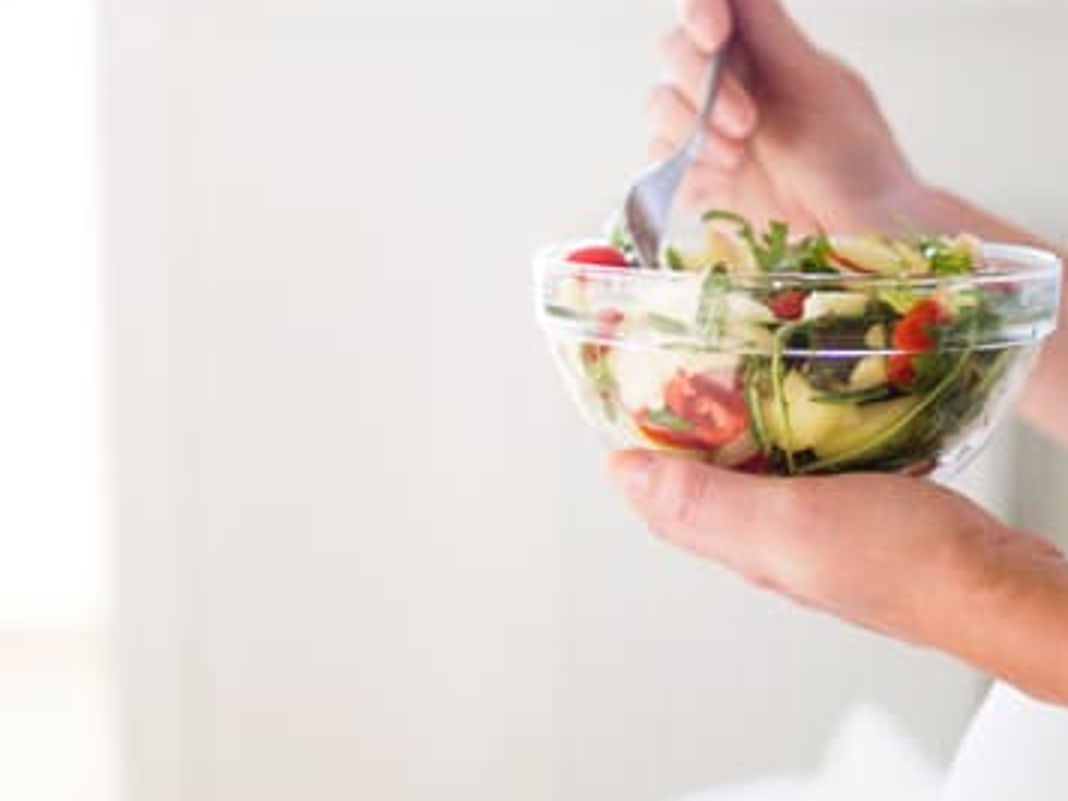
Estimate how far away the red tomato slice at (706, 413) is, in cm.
68.0
